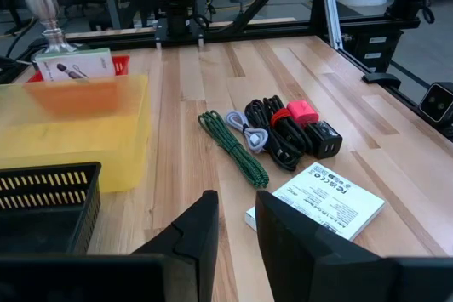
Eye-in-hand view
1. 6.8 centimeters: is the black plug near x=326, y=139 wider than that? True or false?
false
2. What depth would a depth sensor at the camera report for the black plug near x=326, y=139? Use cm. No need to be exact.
34
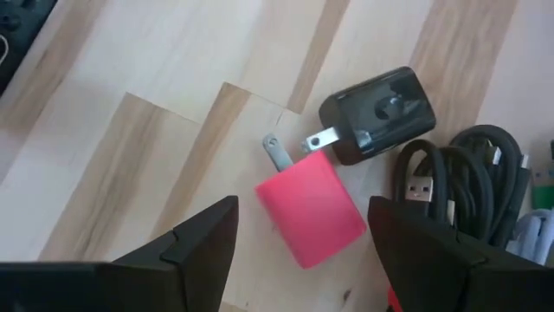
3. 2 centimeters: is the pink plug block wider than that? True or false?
true
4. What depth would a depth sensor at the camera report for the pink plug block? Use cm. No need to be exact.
11
